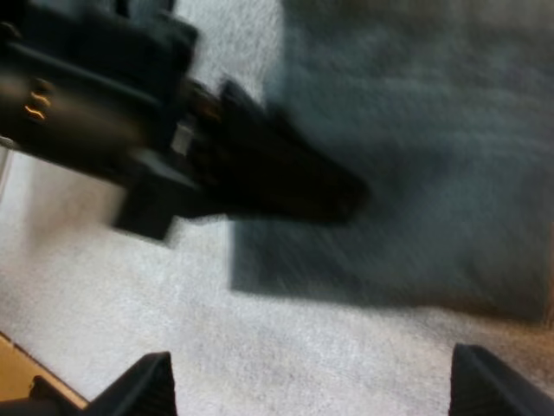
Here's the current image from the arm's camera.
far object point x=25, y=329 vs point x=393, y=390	Point x=25, y=329
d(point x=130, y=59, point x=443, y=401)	23 cm
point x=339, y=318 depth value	31 cm
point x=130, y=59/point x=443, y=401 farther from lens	Point x=443, y=401
